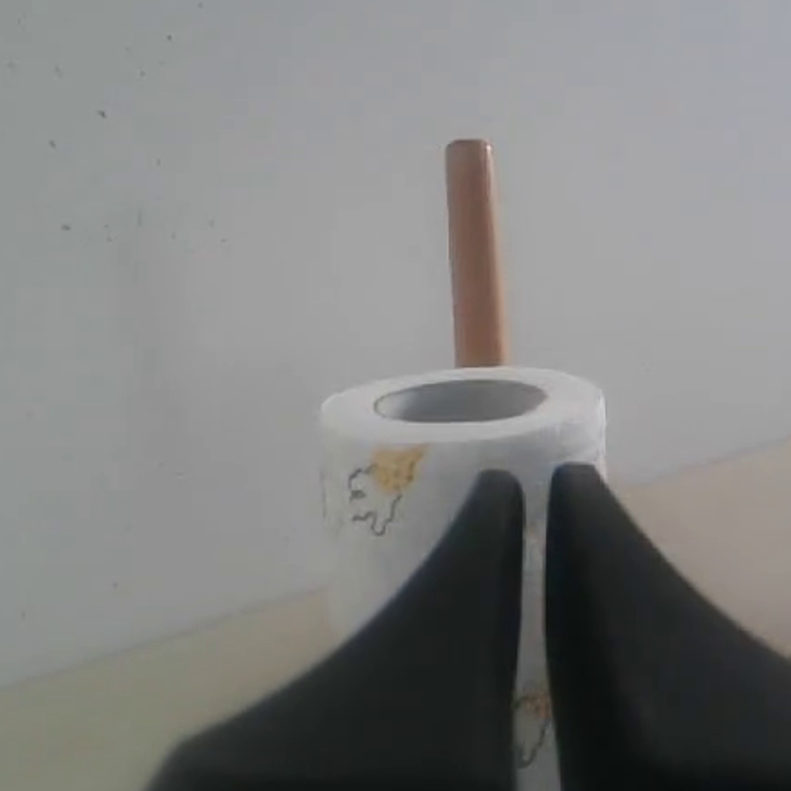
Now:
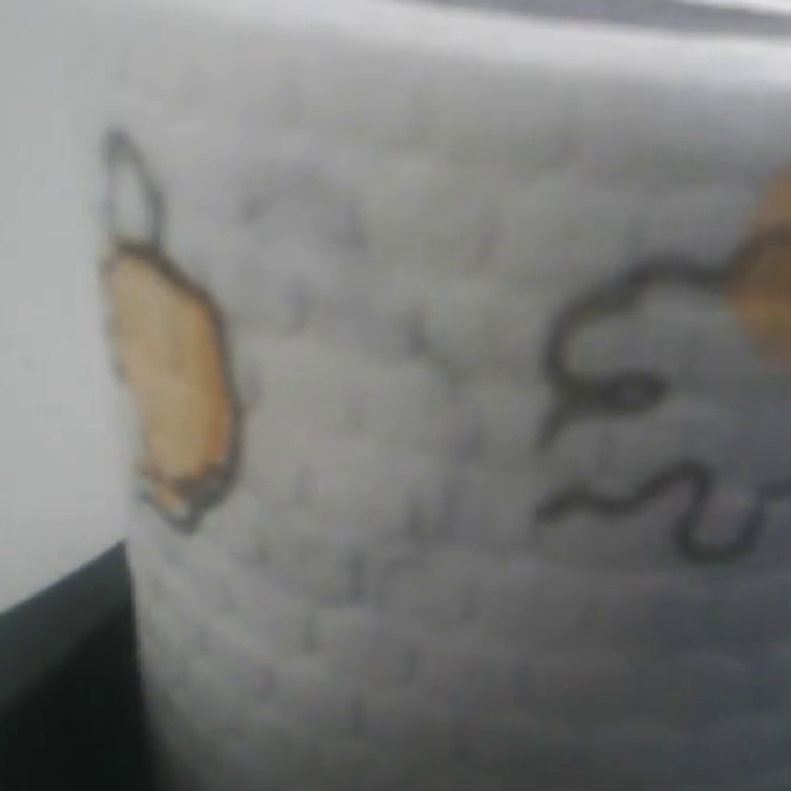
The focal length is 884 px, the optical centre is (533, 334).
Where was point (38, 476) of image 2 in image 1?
[226, 317]
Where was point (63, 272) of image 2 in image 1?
[255, 161]
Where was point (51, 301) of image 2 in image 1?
[245, 182]
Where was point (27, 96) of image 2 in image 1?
[240, 27]
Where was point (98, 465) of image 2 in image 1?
[269, 319]
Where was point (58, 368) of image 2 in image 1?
[246, 234]
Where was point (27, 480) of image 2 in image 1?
[218, 318]
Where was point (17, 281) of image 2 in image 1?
[222, 163]
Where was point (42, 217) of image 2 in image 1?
[243, 117]
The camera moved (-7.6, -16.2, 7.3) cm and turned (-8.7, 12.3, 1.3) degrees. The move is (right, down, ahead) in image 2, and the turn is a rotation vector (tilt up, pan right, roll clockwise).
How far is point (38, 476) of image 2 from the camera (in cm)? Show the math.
Match in image 1: (226, 317)
Lens distortion: small
Corrected for the turn = (226, 317) rotated by (8.7, -12.3, -1.3) degrees = (-17, 182)
Disparity in y = 182 - 476 = -294 px
Pixels from centre = 182 - 334 = -152 px
Depth = (focal length × move down - pixels from centre × move ahead) / disparity = (884 × (-16.2) - (-152) × 7.3) / (-294) = (-14320.8 - (-1109.6)) / (-294) = -13211.2 / (-294) = 44.9 cm
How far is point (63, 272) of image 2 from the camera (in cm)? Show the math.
Match in image 1: (255, 161)
Lens distortion: small
Corrected for the turn = (255, 161) rotated by (8.7, -12.3, -1.3) degrees = (2, 0)
Disparity in y = 0 - 272 = -272 px
Pixels from centre = 0 - 334 = -334 px
Depth = (focal length × move down - pixels from centre × move ahead) / disparity = (884 × (-16.2) - (-334) × 7.3) / (-272) = (-14320.8 - (-2438.2)) / (-272) = -11882.6 / (-272) = 43.7 cm
